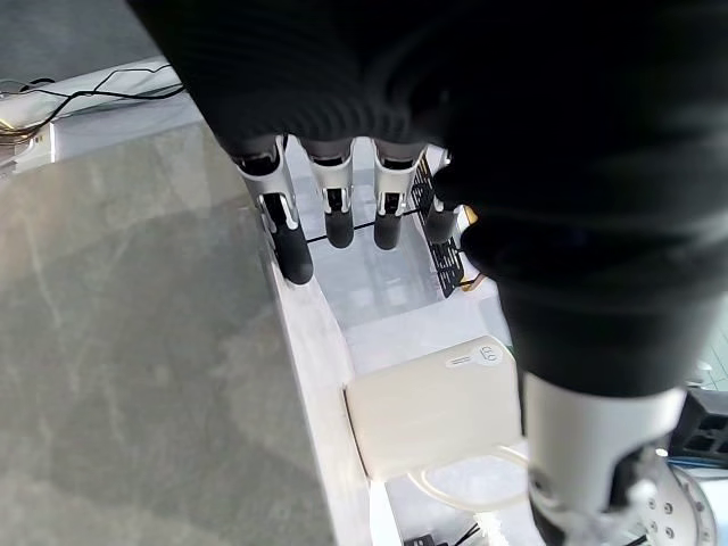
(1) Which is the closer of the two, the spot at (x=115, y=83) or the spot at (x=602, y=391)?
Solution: the spot at (x=602, y=391)
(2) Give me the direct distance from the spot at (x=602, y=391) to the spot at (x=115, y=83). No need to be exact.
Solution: 37 in
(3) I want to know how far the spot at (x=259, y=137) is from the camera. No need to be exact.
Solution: 3 in
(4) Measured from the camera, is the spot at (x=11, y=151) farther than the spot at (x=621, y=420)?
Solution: yes
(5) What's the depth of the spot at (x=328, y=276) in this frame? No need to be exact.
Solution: 25 in
